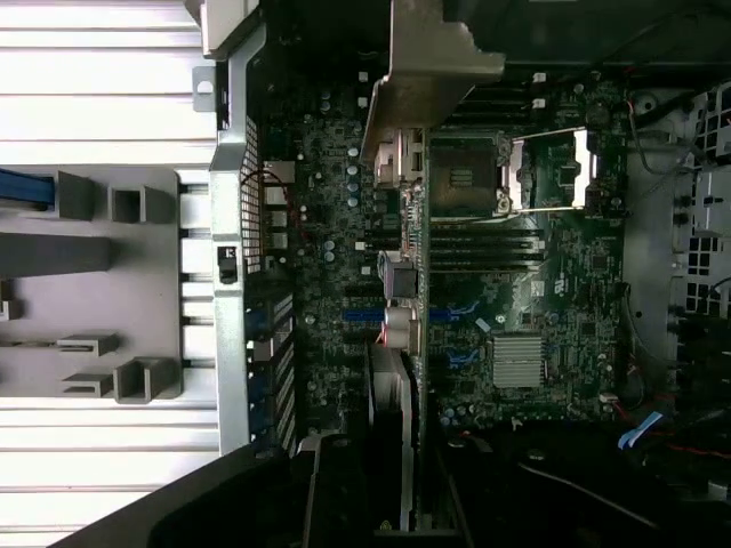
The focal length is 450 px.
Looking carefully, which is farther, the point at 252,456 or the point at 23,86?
the point at 23,86

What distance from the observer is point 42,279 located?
40.1cm

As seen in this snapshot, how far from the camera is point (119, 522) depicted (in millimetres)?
75

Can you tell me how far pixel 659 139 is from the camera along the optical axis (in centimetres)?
39.5

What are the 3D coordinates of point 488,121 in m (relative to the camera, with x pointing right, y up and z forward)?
(0.104, 0.133, 0.376)

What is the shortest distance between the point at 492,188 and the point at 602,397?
0.686ft

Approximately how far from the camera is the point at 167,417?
0.418 meters

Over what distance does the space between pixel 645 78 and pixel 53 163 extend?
1.732ft

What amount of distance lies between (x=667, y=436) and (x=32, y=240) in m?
0.450

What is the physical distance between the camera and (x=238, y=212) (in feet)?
0.770

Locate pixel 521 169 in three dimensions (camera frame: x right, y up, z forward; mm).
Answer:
(130, 91, 371)

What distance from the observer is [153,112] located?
394 mm

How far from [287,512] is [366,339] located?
29.6 cm

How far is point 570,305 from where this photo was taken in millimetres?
392

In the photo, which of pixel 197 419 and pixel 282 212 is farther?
pixel 197 419

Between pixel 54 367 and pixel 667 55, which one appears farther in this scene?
pixel 54 367

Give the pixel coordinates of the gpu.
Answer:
[406, 287]

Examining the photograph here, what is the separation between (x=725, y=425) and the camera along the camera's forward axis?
0.324 meters
